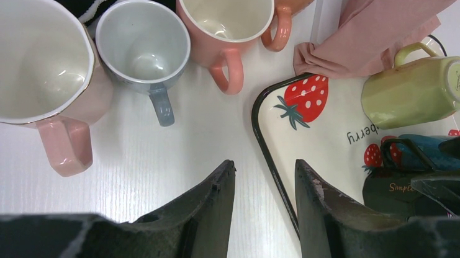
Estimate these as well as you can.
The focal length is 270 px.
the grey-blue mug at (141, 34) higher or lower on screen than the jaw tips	higher
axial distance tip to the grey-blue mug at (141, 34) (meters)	0.148
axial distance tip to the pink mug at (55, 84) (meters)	0.120
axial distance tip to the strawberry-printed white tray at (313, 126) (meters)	0.146
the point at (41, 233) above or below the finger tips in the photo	below
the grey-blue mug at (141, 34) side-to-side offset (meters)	left: 0.114
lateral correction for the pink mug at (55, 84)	left
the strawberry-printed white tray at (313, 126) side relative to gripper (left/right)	right
